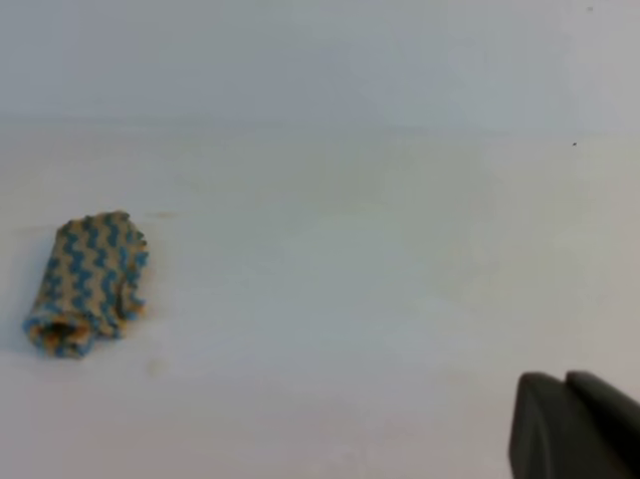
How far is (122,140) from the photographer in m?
0.546

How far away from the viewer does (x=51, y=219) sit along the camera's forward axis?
448 millimetres

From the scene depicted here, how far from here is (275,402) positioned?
0.333 meters

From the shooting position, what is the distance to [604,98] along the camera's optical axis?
1.993ft

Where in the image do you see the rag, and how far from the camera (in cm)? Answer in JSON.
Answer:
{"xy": [86, 285], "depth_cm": 37.3}

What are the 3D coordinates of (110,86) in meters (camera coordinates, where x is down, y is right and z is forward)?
(-0.142, -0.196, 0.574)

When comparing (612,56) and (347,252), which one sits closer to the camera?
(347,252)

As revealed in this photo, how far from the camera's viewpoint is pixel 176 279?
405 millimetres

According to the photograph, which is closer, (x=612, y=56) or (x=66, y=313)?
(x=66, y=313)

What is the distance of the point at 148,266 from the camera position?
41.1 cm

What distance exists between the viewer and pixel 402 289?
1.351ft

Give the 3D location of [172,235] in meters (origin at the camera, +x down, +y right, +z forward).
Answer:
(-0.003, -0.107, 0.442)

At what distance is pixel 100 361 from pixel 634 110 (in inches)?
21.44

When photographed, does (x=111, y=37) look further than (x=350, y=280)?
Yes

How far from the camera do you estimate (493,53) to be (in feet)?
1.913

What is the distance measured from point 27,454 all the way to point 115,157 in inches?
11.33

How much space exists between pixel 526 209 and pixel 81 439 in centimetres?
36.9

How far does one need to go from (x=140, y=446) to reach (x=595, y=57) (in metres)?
0.530
